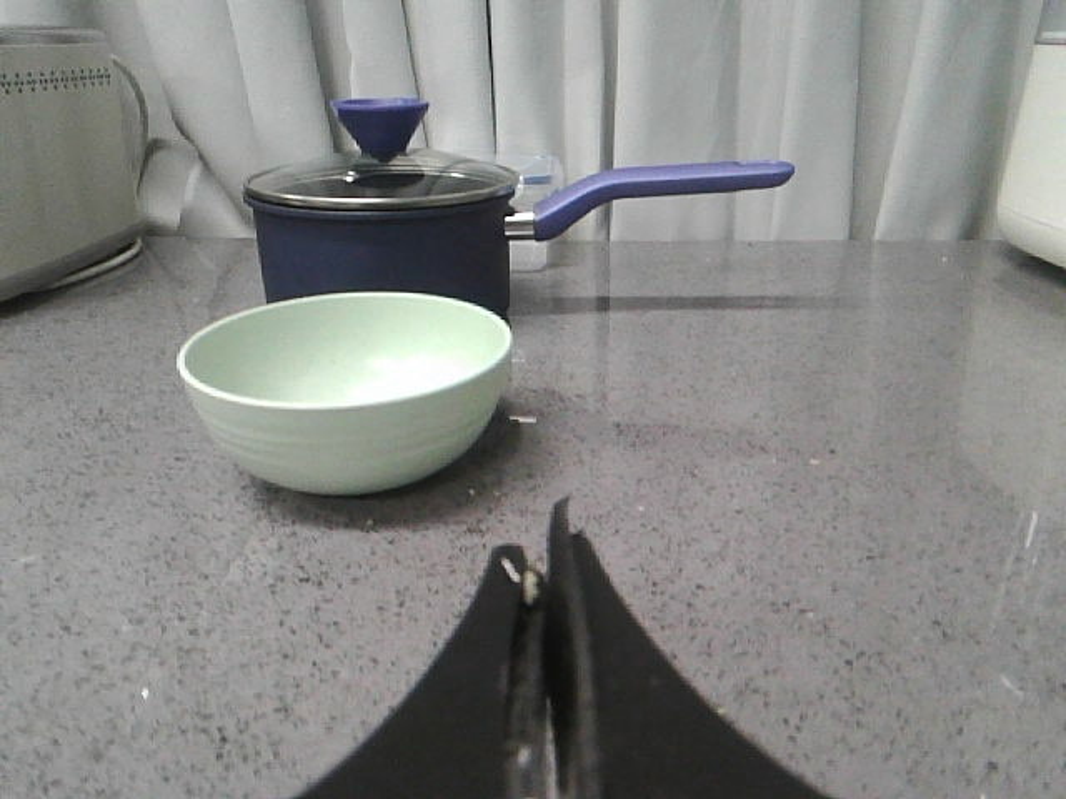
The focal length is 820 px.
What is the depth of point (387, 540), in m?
0.306
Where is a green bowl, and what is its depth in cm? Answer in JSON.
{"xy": [343, 388], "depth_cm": 39.9}
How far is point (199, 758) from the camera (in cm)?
21.5
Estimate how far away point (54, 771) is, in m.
0.211
